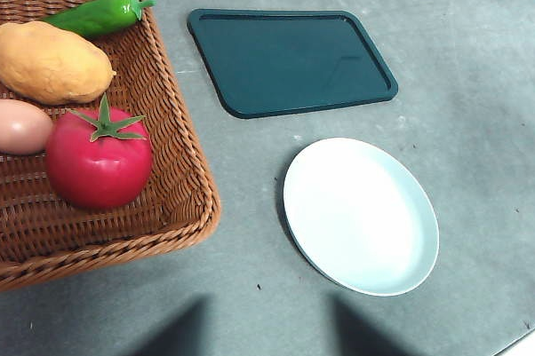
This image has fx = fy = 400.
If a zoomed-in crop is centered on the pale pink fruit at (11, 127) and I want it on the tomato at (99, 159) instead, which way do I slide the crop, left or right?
right

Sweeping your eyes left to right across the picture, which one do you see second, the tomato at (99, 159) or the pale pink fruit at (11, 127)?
the tomato

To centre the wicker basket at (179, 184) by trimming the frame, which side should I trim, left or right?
right

